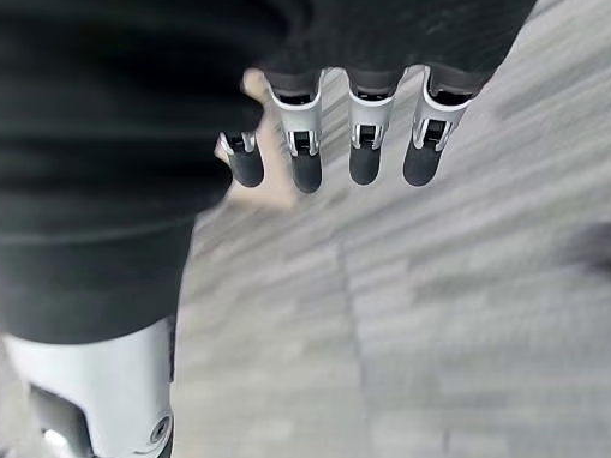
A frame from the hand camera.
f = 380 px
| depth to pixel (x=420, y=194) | 73.8 centimeters |
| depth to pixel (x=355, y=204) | 83.8 centimeters |
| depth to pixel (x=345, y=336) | 81.5 centimeters |
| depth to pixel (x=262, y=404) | 96.6 centimeters |
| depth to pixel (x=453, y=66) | 9.6 centimeters |
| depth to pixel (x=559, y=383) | 54.9 centimeters |
